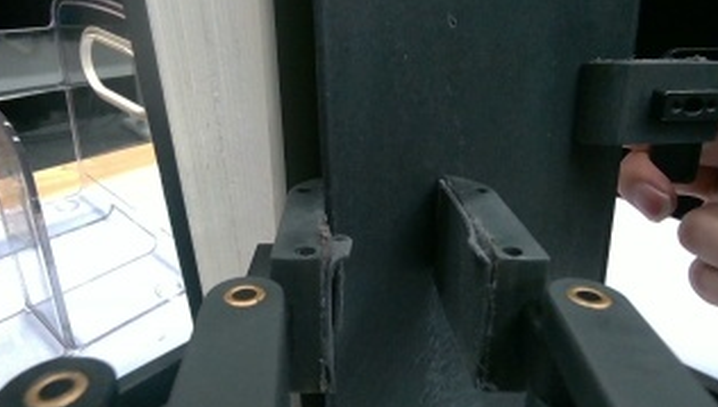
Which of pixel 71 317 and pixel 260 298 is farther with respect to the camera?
pixel 71 317

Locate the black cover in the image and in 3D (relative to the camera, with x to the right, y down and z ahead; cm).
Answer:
(471,89), at (2.6, -2.7, 11.6)

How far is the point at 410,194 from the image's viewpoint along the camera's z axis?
106 millimetres

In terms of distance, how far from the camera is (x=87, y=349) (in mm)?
272

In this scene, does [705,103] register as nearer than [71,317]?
Yes

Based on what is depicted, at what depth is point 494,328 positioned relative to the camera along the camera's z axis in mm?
76

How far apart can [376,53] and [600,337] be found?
0.196 ft

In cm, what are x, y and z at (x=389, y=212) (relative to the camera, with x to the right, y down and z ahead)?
(0.6, 0.2, 10.0)

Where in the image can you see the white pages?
(203, 89)

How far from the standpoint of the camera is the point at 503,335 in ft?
0.251

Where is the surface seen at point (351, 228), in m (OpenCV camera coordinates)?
(-0.002, 0.005, 0.094)

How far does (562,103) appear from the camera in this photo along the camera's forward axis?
0.161m

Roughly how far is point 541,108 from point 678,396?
11.0cm

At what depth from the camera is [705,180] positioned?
0.226 m

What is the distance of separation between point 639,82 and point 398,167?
11.1cm

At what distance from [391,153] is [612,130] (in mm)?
104

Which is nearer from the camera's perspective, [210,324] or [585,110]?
[210,324]

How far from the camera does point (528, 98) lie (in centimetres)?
14.1

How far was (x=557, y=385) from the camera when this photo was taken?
6.8 cm
